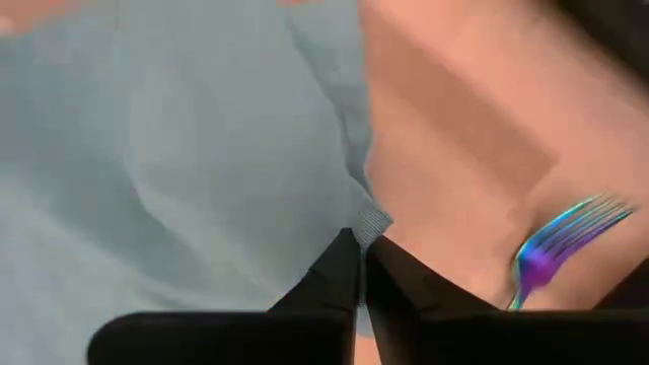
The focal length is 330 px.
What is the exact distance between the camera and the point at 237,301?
201 millimetres

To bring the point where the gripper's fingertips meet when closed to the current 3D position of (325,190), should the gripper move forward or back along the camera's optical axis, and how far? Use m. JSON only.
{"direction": "forward", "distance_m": 0.079}

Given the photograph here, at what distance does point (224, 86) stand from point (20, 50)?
0.391 feet

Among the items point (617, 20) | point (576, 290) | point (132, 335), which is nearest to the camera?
point (132, 335)

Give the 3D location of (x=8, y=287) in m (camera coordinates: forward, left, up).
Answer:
(0.212, 0.206, -0.067)

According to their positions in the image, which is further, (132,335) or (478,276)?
(478,276)

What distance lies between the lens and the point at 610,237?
183mm

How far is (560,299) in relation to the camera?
191 mm

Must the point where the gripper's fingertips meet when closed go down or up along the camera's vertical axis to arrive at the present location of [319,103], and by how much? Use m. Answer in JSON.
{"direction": "up", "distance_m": 0.063}

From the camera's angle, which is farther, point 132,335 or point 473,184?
point 473,184

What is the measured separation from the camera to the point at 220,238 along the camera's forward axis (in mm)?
195

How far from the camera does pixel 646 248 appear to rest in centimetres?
18.3

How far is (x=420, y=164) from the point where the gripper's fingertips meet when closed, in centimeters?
9.1

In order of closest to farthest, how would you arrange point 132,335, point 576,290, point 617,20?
point 132,335, point 617,20, point 576,290

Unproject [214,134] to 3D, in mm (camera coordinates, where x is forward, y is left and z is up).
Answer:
(187, 63, 29)

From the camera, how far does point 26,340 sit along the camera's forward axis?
218 millimetres

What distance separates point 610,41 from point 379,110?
4.71 inches

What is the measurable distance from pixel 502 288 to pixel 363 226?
0.139m

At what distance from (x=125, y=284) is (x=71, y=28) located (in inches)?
6.03

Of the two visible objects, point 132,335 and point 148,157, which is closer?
point 132,335

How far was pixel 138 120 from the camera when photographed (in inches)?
7.41

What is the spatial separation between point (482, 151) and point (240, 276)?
0.517 ft

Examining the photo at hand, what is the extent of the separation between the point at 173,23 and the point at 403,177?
153 mm

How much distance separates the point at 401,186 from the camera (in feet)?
0.612

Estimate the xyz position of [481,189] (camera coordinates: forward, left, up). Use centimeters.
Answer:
(18.4, -8.8, -0.3)

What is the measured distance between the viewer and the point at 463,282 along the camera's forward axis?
7.61 inches

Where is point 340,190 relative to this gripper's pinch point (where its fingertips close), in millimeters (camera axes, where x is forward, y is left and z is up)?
(79, 2, 15)
